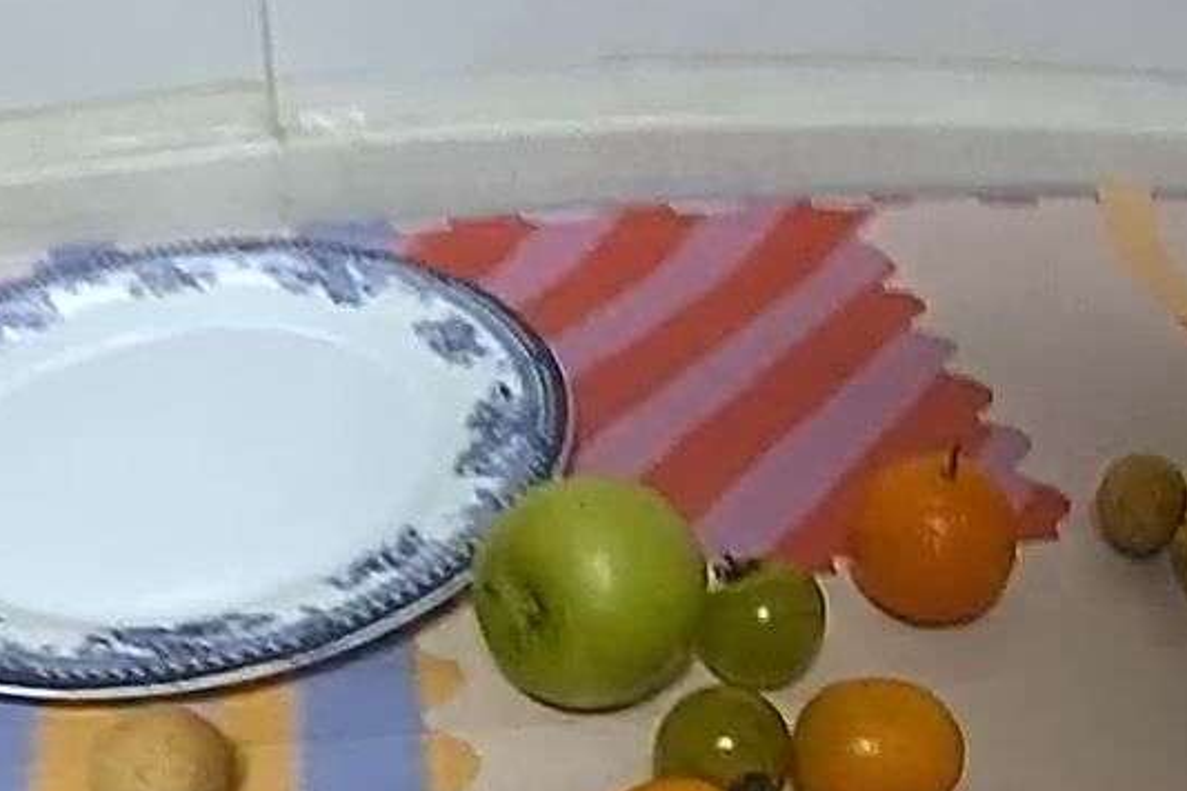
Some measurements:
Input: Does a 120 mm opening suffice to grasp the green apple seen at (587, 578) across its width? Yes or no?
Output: Yes.
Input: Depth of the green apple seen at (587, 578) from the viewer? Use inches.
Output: 10.7 in.
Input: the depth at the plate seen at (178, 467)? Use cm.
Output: 37.4 cm.
